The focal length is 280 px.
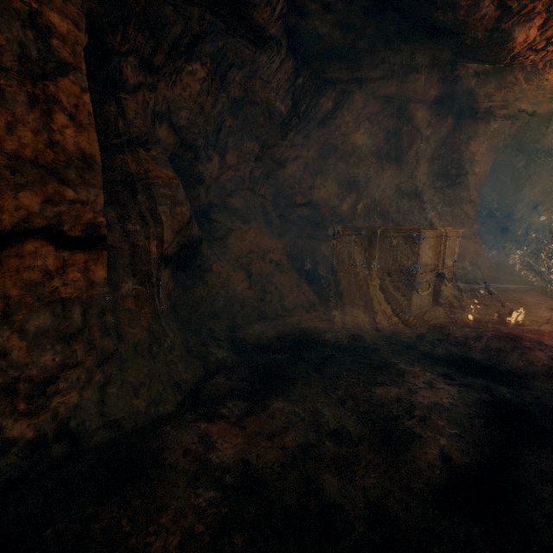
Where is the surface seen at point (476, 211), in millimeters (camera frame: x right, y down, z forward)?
(6697, -2184, 9258)

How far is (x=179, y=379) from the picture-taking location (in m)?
2.87

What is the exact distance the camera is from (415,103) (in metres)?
7.80

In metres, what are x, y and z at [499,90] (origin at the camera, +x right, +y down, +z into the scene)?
(4.93, -4.11, 6.10)

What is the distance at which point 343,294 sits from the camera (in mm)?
6668

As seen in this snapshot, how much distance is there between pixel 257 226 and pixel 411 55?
15.9 feet

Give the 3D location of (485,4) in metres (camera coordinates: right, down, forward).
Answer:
(2.72, -3.55, 3.61)

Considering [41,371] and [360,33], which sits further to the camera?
[360,33]

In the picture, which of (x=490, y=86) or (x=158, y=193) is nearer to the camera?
(x=158, y=193)

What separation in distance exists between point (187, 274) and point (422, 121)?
8256mm

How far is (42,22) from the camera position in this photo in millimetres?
1756

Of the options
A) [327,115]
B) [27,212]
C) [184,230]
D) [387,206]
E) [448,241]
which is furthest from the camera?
[387,206]

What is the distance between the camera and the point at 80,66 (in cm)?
194

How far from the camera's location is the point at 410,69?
6.16m

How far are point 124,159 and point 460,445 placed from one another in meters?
4.38

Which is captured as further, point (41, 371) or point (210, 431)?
point (210, 431)

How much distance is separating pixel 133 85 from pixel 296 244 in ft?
19.0

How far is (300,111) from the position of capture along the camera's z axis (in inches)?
253

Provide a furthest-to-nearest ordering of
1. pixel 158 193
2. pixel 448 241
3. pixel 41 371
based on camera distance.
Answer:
pixel 448 241
pixel 158 193
pixel 41 371

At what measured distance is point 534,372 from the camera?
136 inches

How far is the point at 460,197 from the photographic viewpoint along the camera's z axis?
29.7 ft

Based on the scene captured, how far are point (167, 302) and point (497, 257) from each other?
1837 cm

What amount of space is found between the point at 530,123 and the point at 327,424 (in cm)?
1108
